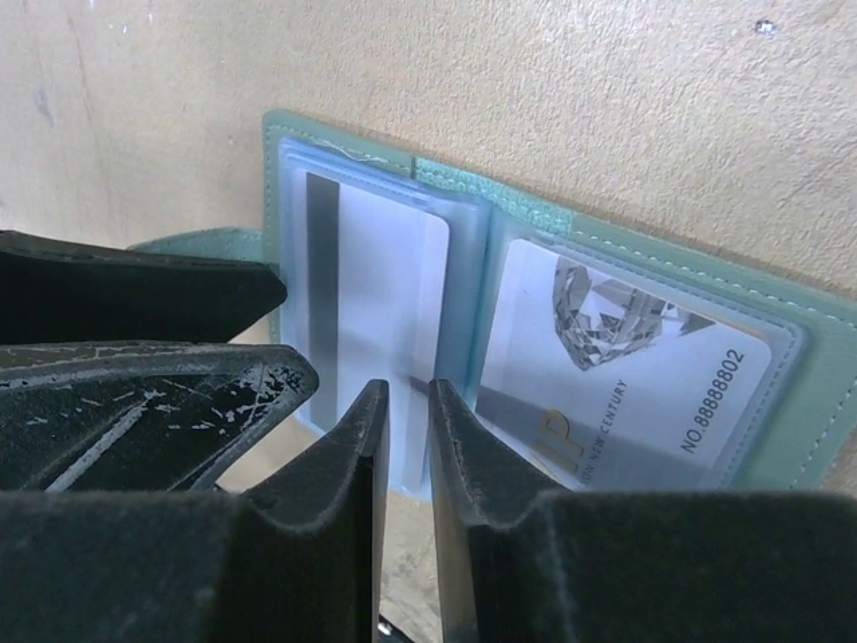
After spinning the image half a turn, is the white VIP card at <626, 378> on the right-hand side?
no
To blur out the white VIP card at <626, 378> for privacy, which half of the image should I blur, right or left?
right
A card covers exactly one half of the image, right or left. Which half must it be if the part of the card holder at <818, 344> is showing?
left
